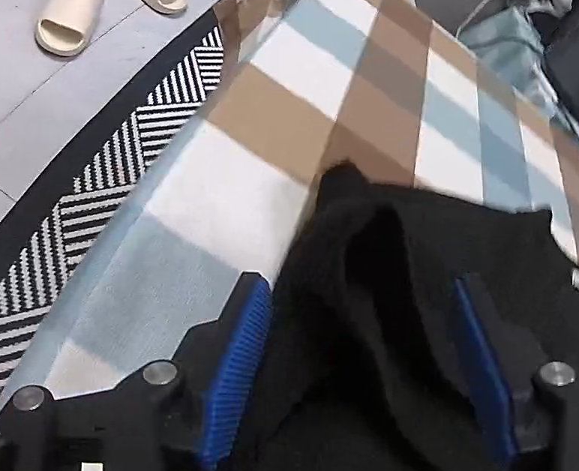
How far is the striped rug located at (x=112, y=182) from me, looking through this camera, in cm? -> 79.7 centimetres
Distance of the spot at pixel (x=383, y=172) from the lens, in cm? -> 31.6 centimetres
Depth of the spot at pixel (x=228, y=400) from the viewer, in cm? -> 8.5 centimetres
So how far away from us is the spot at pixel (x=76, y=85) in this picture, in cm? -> 86.7 centimetres
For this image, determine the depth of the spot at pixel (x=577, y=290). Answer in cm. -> 34.6 centimetres
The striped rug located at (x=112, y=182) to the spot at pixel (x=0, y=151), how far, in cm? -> 22.8 centimetres
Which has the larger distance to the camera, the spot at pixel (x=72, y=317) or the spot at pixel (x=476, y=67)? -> the spot at pixel (x=476, y=67)
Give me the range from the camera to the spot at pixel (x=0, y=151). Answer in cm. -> 71.9 centimetres
